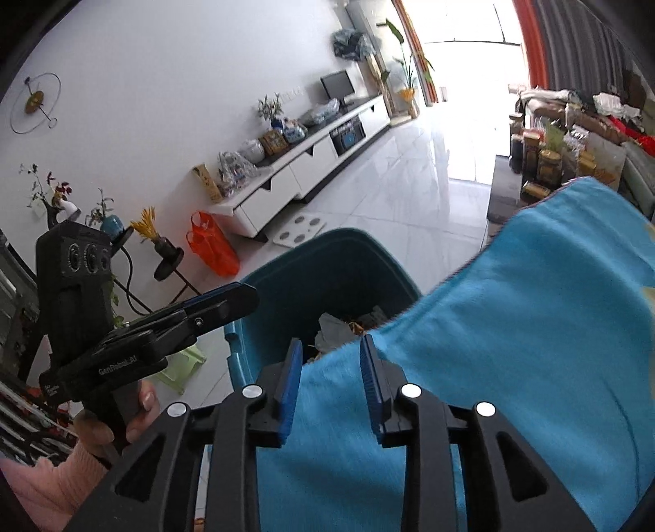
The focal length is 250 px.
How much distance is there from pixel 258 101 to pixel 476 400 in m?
2.022

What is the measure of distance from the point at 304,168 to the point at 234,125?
1.951ft

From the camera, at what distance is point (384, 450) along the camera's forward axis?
9.8 cm

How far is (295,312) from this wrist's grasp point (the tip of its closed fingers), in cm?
23.9

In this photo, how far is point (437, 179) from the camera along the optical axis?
4.730 feet

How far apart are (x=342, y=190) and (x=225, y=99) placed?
3.554 feet

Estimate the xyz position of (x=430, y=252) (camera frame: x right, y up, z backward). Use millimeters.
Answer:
(460, 147, -1097)

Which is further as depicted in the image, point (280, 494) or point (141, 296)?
point (141, 296)

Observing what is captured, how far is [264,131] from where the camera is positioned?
1564mm

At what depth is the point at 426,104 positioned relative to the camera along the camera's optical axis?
2.400 meters

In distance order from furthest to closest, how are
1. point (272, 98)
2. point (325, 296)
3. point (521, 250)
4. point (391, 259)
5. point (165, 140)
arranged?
point (272, 98) → point (165, 140) → point (325, 296) → point (391, 259) → point (521, 250)

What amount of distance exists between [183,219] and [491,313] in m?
1.619

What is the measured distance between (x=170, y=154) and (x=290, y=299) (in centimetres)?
144.2

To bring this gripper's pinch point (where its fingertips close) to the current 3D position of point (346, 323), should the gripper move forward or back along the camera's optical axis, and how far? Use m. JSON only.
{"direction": "forward", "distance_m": 0.214}

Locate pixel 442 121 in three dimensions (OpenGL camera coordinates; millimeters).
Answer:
(1178, 1707, -2048)

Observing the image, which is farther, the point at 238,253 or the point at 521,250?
the point at 238,253

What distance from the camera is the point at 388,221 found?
1324 mm

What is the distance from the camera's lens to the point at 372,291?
33.4 cm

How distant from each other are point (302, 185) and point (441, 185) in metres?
0.912

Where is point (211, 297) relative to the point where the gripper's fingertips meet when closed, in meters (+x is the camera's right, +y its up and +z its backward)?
(-0.069, 0.029, -0.003)

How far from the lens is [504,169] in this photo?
0.735 meters

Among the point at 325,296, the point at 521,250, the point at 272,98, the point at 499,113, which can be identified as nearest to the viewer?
the point at 521,250

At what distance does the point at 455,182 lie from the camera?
136.7 centimetres

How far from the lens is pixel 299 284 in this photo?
34.2 cm

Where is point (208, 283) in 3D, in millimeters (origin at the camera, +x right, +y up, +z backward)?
(-774, 2, -1467)

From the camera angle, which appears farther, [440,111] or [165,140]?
[440,111]

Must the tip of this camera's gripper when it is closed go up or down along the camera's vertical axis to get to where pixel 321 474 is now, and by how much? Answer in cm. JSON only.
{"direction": "down", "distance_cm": 5.5}
